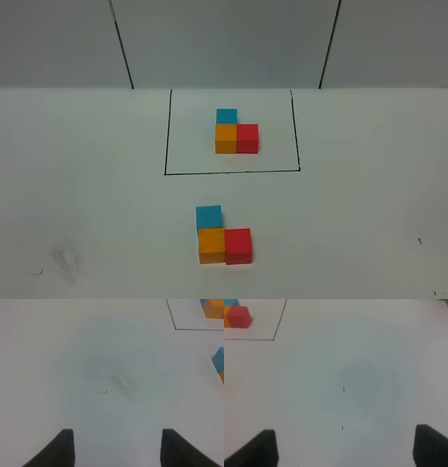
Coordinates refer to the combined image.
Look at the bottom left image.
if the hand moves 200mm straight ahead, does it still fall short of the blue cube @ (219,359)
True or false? True
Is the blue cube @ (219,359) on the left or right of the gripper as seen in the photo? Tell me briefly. right
